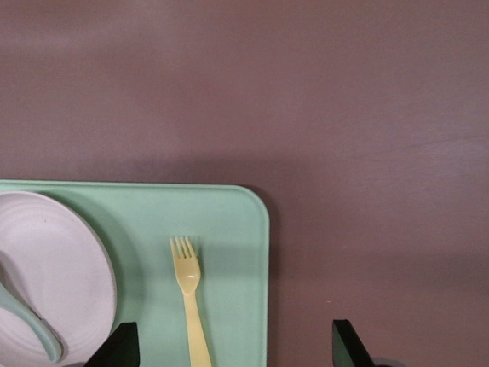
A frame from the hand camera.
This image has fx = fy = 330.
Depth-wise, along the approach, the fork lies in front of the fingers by fifteen centimetres.
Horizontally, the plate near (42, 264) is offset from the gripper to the left.
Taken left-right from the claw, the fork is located five centimetres to the left.
